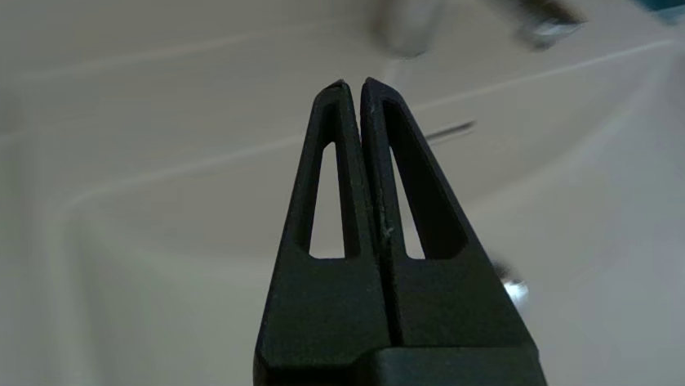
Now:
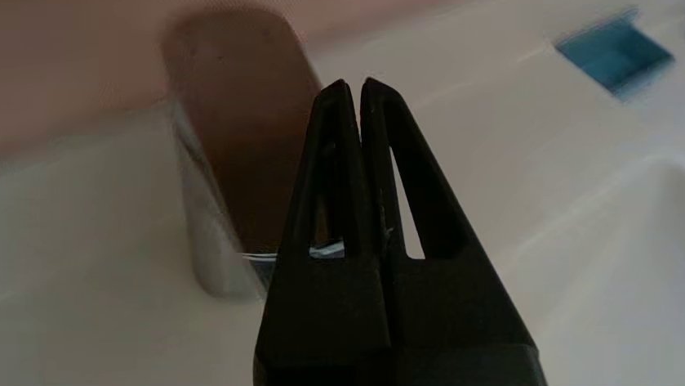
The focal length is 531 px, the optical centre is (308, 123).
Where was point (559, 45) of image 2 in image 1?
out of view
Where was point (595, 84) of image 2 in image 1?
[634, 4]
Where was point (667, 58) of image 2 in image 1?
out of view
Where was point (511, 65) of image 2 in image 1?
out of view
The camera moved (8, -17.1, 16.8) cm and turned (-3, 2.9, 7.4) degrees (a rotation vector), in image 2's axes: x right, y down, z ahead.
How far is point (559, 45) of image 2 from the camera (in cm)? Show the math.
Same point in image 1: out of view, so can't triangulate
Estimated depth ≈ 43.7 cm
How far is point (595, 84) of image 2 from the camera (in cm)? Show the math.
Same point in image 1: (634, 4)
Lens distortion: small
With the camera's turn undone = (634, 4) rotated by (3, -2.9, -7.4) degrees = (583, -61)
Disparity in y = -61 − 84 = -145 px
Pixels from centre = -61 − 123 = -184 px
Depth = (focal length × move down − pixels from centre × move ahead) / disparity = (531 × (-17.1) − (-184) × 16.8) / (-145) = (-9080.1 − (-3091.2)) / (-145) = -5988.9 / (-145) = 41.3 cm
